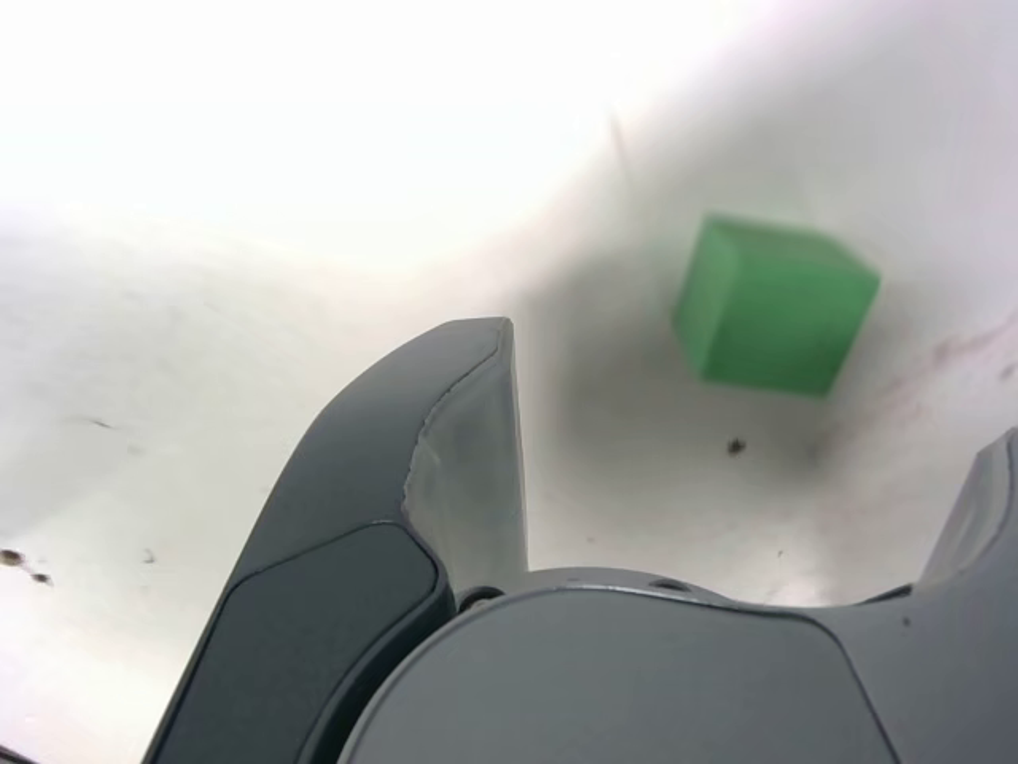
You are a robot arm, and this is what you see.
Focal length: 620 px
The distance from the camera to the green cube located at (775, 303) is 173 millimetres.
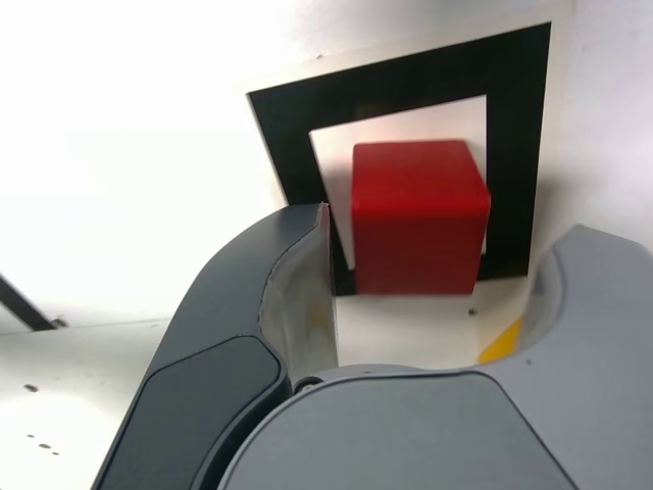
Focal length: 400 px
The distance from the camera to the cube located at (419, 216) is 117 millimetres.
